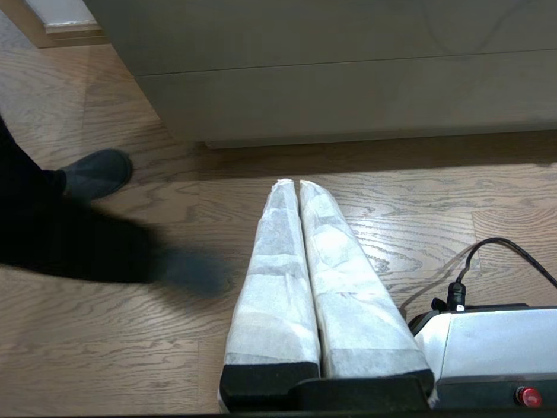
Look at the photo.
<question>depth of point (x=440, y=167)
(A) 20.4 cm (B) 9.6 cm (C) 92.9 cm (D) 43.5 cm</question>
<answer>(C) 92.9 cm</answer>
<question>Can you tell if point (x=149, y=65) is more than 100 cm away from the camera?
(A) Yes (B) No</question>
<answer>(B) No</answer>
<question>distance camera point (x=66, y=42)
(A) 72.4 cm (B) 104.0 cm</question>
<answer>(B) 104.0 cm</answer>
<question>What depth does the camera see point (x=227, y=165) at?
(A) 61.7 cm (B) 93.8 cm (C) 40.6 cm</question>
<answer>(B) 93.8 cm</answer>
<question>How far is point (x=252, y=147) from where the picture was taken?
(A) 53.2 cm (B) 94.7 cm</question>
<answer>(B) 94.7 cm</answer>
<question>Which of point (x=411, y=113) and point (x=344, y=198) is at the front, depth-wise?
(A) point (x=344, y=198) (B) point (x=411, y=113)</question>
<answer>(B) point (x=411, y=113)</answer>
